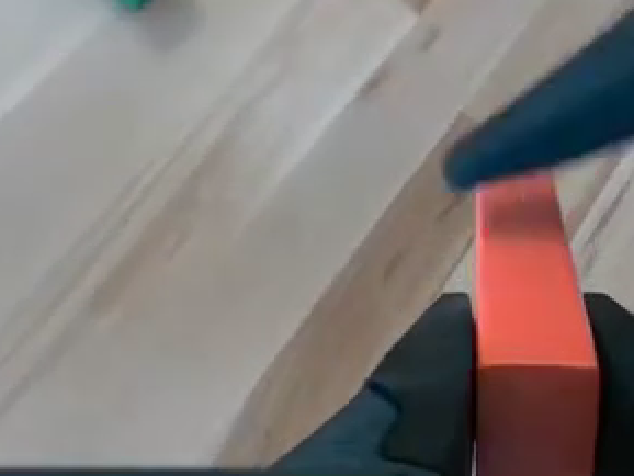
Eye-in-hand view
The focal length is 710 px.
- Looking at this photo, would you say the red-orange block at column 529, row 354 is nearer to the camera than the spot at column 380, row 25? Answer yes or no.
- Yes
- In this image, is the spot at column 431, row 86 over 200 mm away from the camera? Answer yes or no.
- Yes
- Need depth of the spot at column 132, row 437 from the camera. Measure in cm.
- 28.9 cm
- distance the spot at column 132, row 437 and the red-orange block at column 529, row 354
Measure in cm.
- 23.8 cm
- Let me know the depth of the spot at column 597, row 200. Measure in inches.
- 14.1 in
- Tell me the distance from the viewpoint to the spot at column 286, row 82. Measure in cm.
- 31.1 cm
